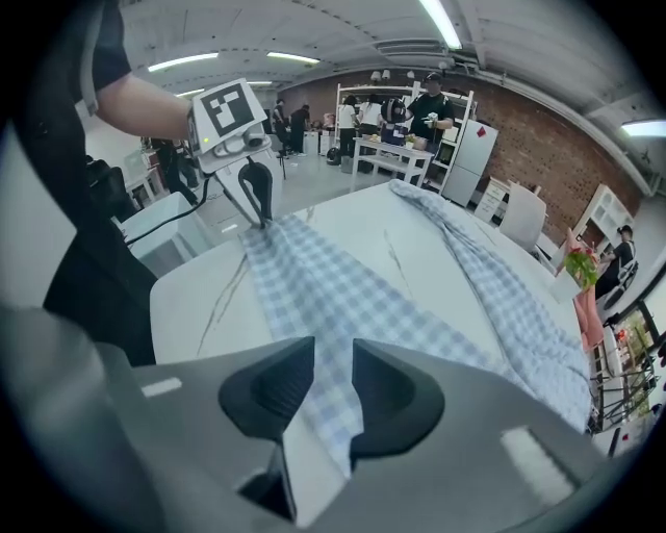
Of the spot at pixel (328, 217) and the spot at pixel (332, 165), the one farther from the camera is the spot at pixel (332, 165).
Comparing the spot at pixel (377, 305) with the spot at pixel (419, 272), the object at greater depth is the spot at pixel (419, 272).
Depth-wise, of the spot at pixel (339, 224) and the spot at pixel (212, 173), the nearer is the spot at pixel (212, 173).
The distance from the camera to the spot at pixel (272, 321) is 146 mm.
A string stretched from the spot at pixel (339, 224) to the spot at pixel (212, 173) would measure 206 mm.
